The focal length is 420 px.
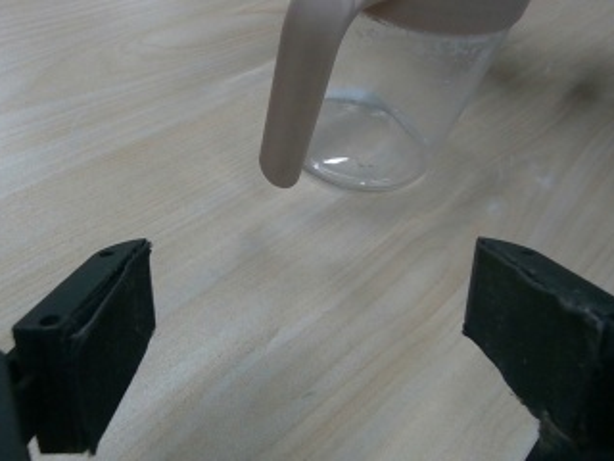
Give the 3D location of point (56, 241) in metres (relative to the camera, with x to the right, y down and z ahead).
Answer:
(-0.093, 0.004, 0.148)

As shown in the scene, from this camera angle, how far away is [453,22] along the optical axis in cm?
12.7

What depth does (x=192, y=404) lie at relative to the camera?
0.408ft

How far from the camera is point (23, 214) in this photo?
152 mm

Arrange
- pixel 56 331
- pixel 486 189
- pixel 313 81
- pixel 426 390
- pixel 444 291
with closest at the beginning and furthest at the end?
pixel 56 331 < pixel 313 81 < pixel 426 390 < pixel 444 291 < pixel 486 189

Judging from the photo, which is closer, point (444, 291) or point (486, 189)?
point (444, 291)

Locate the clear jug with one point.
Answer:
(386,106)

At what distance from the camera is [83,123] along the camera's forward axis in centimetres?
18.5

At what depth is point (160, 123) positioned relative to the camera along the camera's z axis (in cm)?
19.5

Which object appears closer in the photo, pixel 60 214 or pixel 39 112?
pixel 60 214

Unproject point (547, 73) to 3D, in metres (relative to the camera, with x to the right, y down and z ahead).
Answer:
(0.162, -0.106, 0.291)

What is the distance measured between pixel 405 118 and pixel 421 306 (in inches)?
2.84

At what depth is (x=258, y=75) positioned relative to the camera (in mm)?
232

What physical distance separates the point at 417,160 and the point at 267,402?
0.386ft

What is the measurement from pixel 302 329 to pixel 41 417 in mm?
93

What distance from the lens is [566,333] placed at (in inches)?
2.76

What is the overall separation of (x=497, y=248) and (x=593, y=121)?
23.1 cm

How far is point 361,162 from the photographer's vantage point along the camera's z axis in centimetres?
17.9
